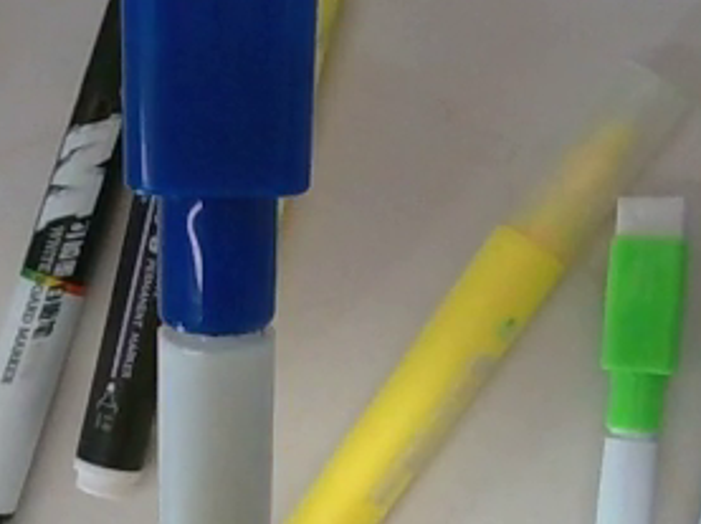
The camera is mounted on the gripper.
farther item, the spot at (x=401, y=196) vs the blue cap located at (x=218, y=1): the spot at (x=401, y=196)
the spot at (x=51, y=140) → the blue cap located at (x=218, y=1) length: 0.179 m
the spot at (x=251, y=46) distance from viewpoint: 0.071 m
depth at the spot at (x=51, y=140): 0.237 m
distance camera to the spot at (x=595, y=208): 0.192 m
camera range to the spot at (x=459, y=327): 0.191 m
